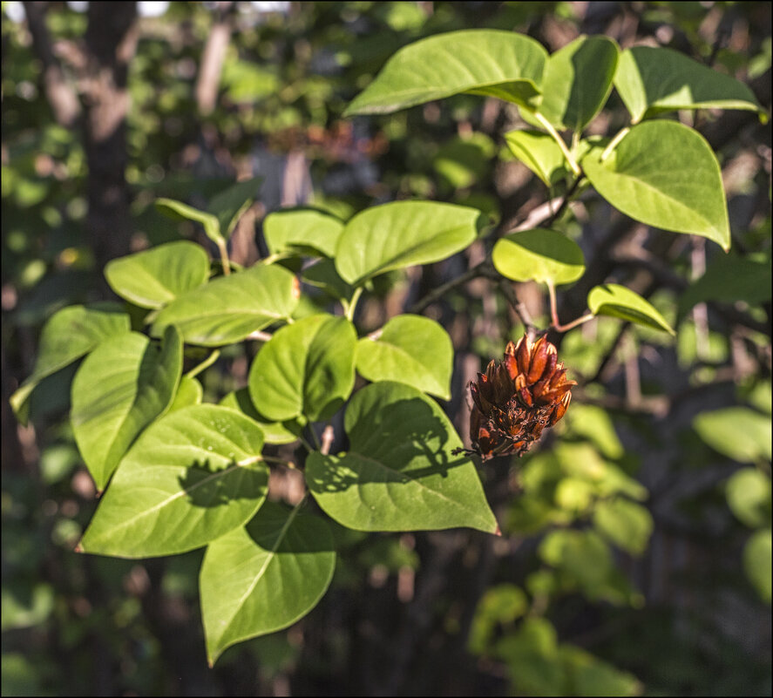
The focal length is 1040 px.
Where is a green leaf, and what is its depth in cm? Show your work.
Position in the image: (457, 71)
Opposite edges: (347, 108), (545, 56)
Span in the image = √((545 - 347)² + (108 - 56)²) = 205 px
Actual span ≈ 7.5 cm
Depth = focal length · actual span / span in the image = 1040 · 7.5 / 205 = 38.0 cm
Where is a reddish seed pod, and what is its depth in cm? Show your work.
Position in the image: (518, 399)
Opposite edges: (480, 456), (553, 345)
Span in the image = √((553 - 480)² + (456 - 345)²) = 133 px
Actual span ≈ 3.9 cm
Depth = focal length · actual span / span in the image = 1040 · 3.9 / 133 = 30.5 cm
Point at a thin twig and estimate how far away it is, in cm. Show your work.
Position in the image: (451, 285)
Opposite edges: (408, 311), (491, 263)
Span in the image = √((491 - 408)² + (311 - 263)²) = 96 px
Actual span ≈ 3.7 cm
Depth = focal length · actual span / span in the image = 1040 · 3.7 / 96 = 40.1 cm
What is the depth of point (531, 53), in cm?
38.3
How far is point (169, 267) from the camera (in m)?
0.407
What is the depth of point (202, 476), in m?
0.349
